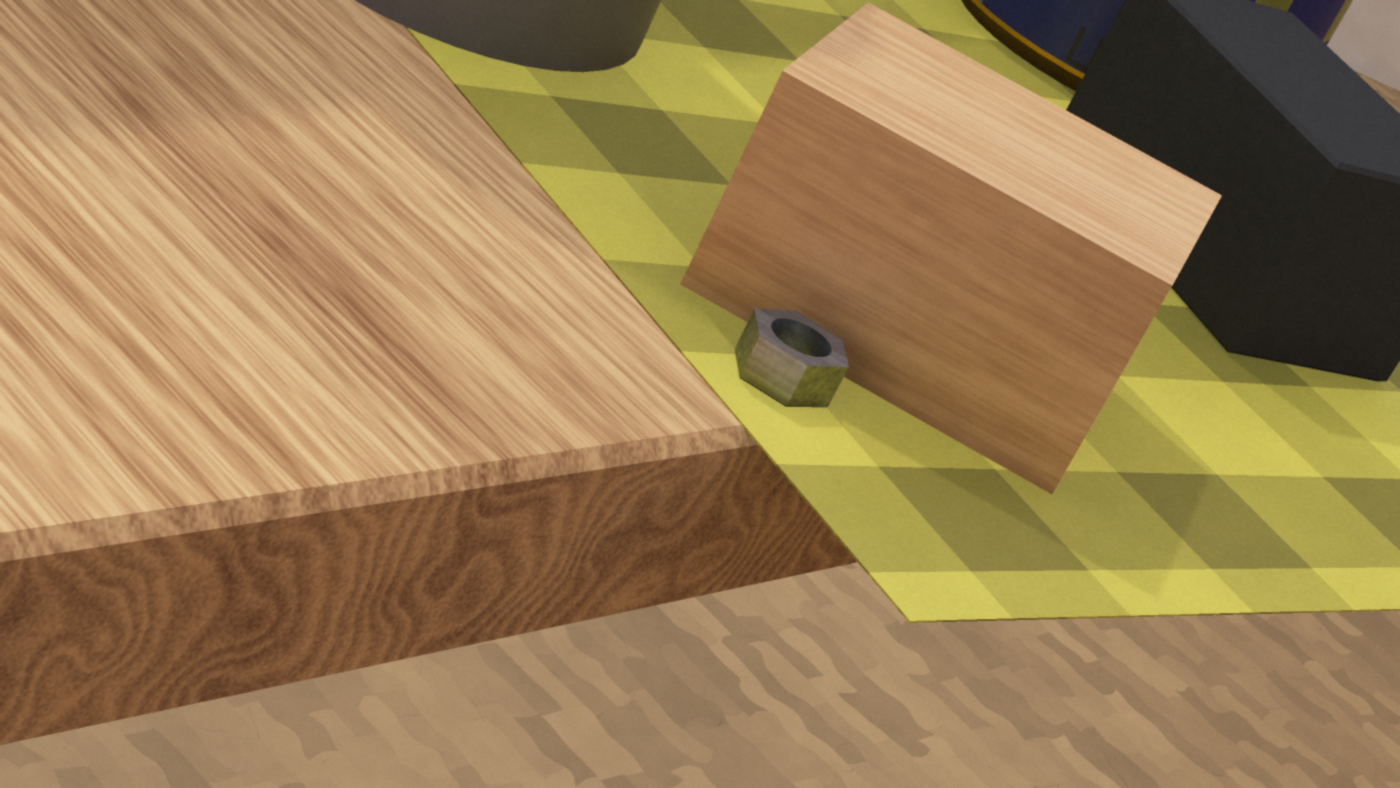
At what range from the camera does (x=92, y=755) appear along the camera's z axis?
1706 mm

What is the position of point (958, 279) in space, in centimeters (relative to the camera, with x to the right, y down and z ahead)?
(3.4, -1.5, 36.7)

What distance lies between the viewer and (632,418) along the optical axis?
1.123 ft

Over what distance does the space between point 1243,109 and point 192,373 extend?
0.203 metres

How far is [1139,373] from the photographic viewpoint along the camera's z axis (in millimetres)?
420

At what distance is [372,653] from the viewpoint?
324 mm

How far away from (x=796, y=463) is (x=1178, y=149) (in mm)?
137

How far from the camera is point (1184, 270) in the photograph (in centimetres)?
45.3

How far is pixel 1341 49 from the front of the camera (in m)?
4.251

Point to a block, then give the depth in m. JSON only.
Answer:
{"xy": [951, 239], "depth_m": 0.365}

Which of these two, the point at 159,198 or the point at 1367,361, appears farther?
the point at 1367,361

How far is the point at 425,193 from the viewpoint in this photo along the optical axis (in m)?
0.371

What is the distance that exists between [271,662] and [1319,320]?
203 millimetres

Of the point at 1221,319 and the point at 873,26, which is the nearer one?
the point at 873,26

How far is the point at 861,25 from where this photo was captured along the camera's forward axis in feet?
1.290

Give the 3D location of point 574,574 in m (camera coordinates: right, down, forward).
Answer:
(-0.015, 0.022, 0.344)

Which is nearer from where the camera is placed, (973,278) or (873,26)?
(973,278)

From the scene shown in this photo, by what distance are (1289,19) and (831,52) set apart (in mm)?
138
